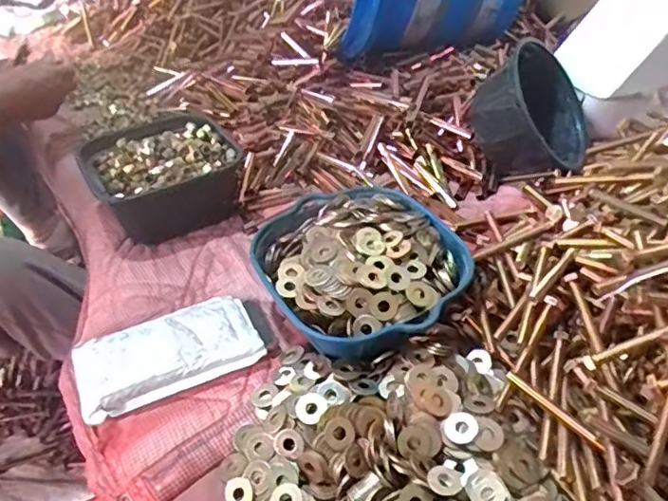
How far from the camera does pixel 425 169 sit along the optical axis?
75.3 cm

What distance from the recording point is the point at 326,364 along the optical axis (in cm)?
51.3

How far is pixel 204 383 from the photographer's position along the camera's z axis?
0.524 metres

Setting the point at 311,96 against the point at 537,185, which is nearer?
the point at 537,185

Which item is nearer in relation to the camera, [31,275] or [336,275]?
[336,275]

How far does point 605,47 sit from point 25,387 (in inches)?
41.48

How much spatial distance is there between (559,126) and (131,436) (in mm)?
630

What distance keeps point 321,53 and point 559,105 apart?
1.129 ft

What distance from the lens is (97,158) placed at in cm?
67.2

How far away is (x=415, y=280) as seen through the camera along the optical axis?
1.712 feet

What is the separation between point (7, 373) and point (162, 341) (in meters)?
0.688

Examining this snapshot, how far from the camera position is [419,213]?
1.988 feet

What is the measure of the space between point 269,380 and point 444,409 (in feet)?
0.543

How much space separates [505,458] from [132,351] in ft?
1.088

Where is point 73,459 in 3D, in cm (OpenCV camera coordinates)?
(-43.6, 35.0, 97.7)

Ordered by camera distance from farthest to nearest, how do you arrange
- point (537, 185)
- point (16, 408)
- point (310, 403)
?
1. point (16, 408)
2. point (537, 185)
3. point (310, 403)

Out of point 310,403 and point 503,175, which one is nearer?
point 310,403

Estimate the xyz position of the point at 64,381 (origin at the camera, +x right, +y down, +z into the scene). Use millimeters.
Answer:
(-256, 125, 556)

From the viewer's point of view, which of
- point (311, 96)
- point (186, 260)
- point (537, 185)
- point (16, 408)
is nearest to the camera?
point (186, 260)

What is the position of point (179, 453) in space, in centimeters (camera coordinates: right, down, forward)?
(-12.7, 16.7, 48.2)

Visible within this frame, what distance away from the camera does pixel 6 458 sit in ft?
3.286

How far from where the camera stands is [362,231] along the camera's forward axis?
56.7 centimetres

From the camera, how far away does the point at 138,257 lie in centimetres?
64.9
